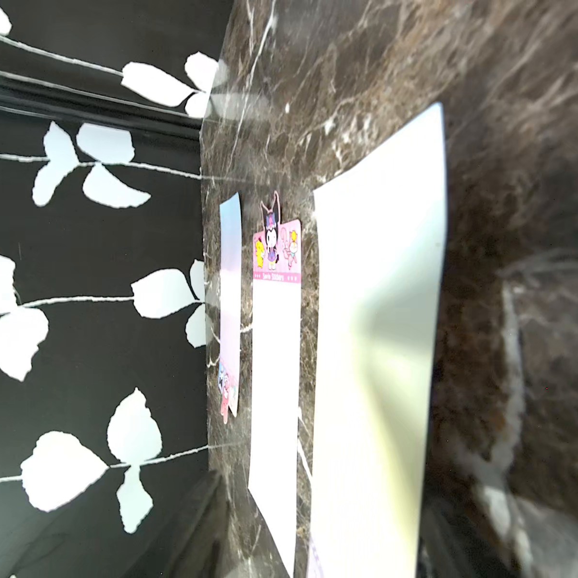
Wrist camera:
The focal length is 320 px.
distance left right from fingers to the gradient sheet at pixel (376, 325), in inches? Right by 0.9in
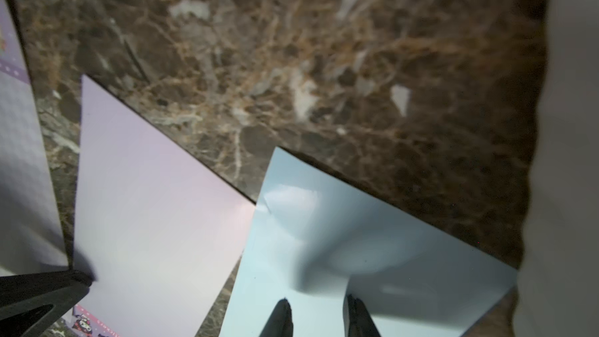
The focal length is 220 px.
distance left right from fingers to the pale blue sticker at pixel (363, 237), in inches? Right by 0.7in
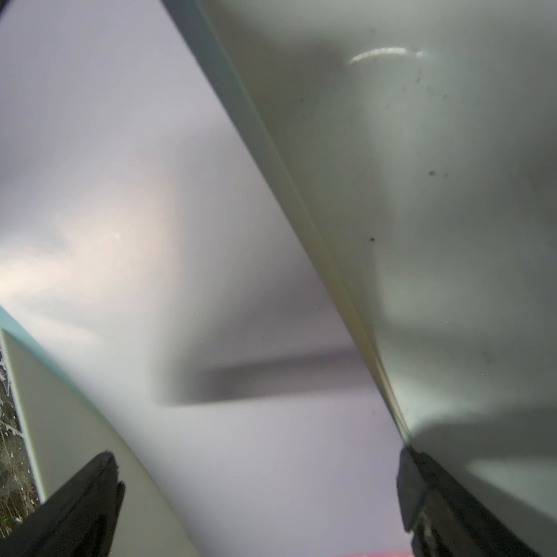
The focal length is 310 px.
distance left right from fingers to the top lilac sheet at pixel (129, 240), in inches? Left by 1.4in
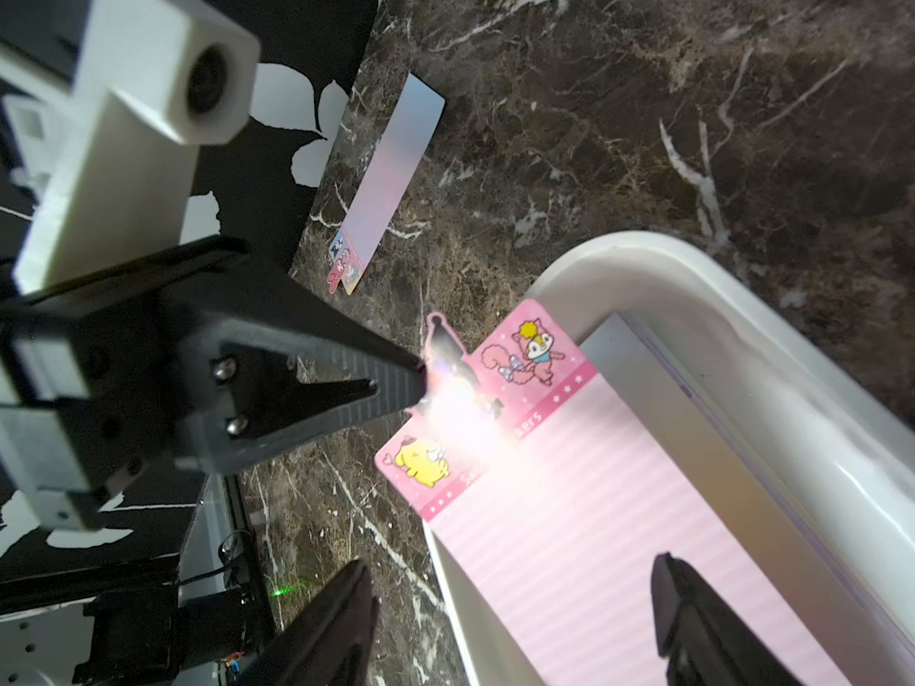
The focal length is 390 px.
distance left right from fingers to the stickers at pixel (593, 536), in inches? Right by 1.2in
